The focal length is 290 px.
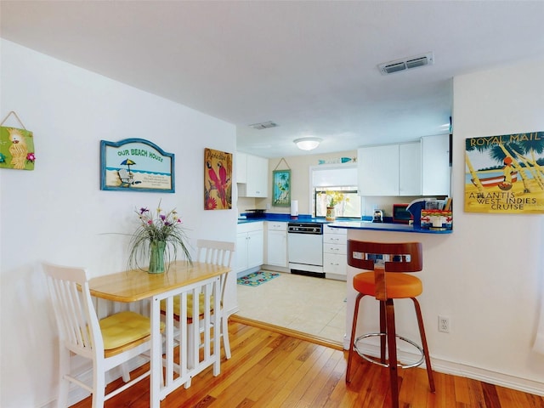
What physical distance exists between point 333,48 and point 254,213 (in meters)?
4.26

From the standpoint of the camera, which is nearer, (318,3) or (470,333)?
(318,3)

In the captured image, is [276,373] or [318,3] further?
[276,373]

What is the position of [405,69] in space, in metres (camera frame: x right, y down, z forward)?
(0.91, -0.92, 1.96)

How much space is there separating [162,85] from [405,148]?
3473mm

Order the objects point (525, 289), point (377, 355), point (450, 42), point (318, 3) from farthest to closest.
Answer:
point (377, 355)
point (525, 289)
point (450, 42)
point (318, 3)

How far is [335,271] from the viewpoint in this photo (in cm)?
462

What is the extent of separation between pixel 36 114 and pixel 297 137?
283cm

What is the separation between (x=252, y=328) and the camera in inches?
116

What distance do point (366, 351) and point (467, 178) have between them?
1622mm

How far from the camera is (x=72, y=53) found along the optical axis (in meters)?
1.79

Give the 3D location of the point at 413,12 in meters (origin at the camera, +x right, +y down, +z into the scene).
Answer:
(0.68, -0.92, 1.39)

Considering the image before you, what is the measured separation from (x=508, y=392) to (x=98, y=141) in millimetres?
3312

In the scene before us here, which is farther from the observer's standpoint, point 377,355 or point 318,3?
point 377,355

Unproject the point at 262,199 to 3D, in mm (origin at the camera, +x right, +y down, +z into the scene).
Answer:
(-202, -97, 5957)

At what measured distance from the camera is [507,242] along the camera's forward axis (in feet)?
6.57

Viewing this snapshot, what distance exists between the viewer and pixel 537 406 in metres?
1.80

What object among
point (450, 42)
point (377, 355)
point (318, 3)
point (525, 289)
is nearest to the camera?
point (318, 3)

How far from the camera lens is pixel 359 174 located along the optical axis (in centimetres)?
463

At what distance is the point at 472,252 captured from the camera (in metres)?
2.11

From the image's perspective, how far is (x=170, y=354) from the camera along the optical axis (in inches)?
72.9

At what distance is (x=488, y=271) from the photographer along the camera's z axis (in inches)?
81.1

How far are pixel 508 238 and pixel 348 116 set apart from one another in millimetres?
1732
